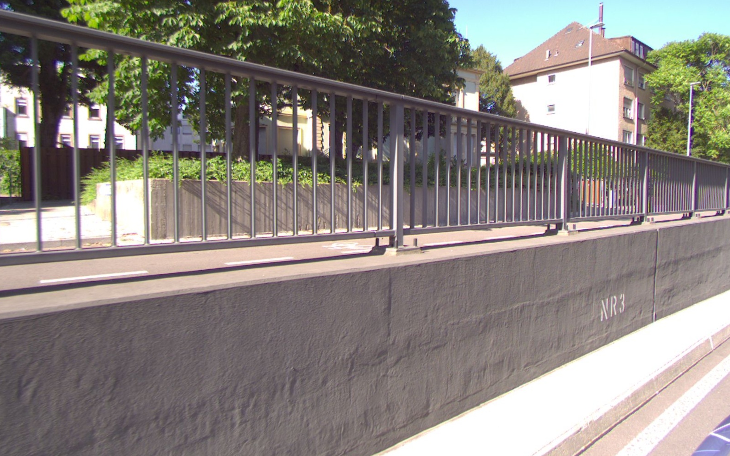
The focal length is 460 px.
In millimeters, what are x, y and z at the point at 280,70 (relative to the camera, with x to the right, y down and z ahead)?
(-441, -785, 2318)

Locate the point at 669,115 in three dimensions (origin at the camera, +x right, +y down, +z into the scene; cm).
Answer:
(2689, -959, 4028)

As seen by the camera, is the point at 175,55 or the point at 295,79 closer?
the point at 175,55

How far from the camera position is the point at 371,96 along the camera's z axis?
2.86 metres

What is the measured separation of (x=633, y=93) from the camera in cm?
4064

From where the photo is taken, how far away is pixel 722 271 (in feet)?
25.2

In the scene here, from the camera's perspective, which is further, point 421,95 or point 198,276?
point 198,276

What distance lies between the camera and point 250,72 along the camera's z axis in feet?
7.46

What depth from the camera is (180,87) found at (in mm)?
2073

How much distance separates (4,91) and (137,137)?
58.0 metres

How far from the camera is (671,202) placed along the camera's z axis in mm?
6921

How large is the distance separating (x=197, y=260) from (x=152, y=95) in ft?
14.4

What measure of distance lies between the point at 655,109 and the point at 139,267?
159 ft

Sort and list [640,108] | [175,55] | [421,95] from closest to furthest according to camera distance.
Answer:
[175,55] → [421,95] → [640,108]

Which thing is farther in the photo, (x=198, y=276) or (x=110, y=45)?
(x=198, y=276)

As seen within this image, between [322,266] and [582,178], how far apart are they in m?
3.16

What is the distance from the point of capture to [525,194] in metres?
4.08

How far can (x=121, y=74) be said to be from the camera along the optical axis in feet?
6.10

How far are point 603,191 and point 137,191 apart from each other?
7.11 m

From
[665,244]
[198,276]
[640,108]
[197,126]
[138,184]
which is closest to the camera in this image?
[198,276]

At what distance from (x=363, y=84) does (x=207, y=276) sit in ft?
10.6

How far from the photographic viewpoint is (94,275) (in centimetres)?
497

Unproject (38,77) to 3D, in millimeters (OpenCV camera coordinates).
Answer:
(-1152, -510, 1572)
